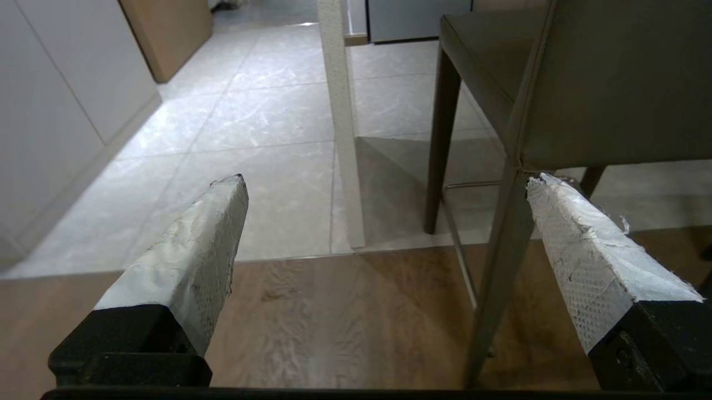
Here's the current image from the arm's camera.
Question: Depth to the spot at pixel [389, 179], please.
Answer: around 119.0 cm

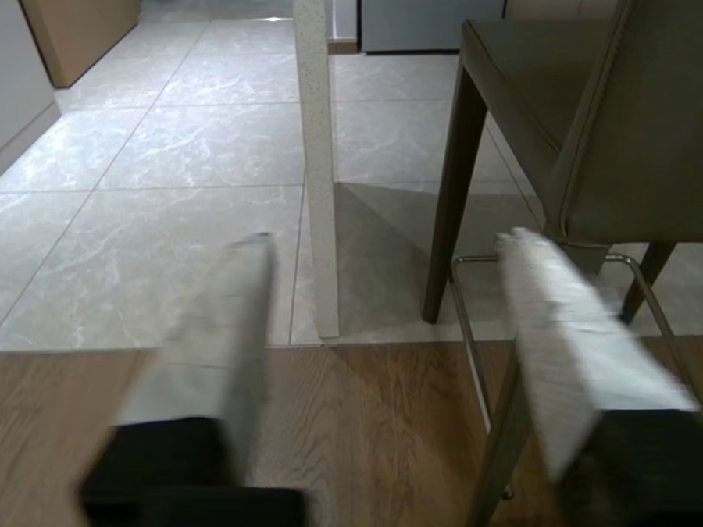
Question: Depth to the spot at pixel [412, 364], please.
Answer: around 92.5 cm

